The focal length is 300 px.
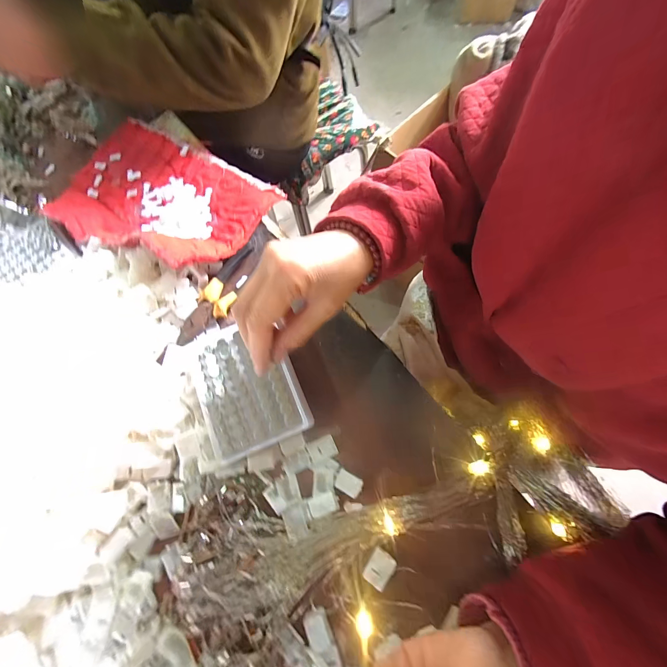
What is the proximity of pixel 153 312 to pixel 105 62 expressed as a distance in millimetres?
333

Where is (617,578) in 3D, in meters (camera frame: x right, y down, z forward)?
(0.197, 0.170, 0.209)

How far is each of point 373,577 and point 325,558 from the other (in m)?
0.055

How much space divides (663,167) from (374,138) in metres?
0.779

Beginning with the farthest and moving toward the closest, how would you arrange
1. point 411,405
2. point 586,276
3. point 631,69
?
1. point 411,405
2. point 586,276
3. point 631,69

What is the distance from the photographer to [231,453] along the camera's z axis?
289 mm

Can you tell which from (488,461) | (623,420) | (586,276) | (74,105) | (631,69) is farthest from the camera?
(74,105)

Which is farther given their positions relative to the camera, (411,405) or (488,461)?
(411,405)

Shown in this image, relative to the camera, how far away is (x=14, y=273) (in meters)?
0.379

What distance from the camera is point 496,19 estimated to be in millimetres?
1605

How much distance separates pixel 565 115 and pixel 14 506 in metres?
0.517

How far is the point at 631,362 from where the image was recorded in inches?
7.19

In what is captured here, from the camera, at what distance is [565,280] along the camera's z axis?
21.1 centimetres

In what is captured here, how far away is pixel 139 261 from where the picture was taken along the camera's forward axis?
33.9cm

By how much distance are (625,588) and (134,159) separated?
2.305 ft

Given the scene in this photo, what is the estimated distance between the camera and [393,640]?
25.6cm

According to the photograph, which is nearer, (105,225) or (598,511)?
(598,511)

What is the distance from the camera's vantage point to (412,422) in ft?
1.037

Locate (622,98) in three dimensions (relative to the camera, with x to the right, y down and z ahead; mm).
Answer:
(148, -120, 155)

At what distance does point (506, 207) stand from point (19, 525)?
0.486m

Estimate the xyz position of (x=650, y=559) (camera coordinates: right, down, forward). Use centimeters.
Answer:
(23.3, 16.6, 22.2)

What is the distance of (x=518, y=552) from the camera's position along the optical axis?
0.828 ft
